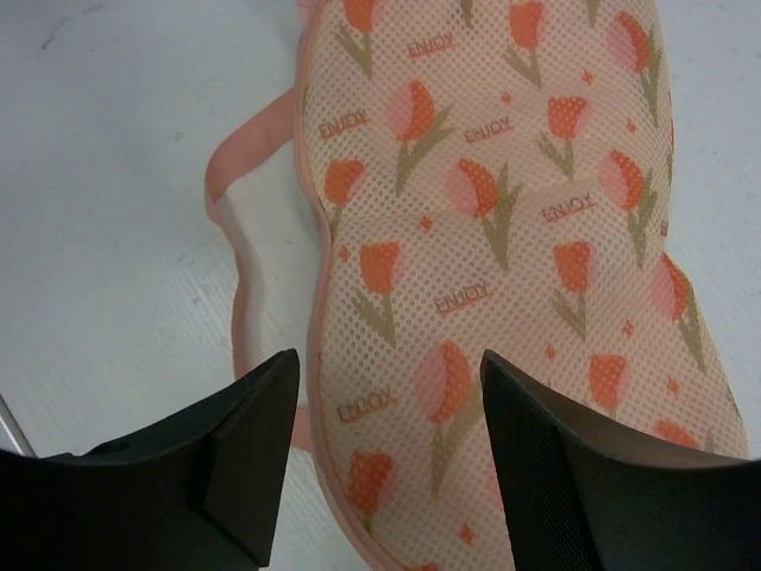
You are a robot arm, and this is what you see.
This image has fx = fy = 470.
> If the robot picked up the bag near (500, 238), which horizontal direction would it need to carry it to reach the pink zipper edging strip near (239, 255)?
left
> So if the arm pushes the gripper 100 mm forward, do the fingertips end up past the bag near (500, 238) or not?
yep
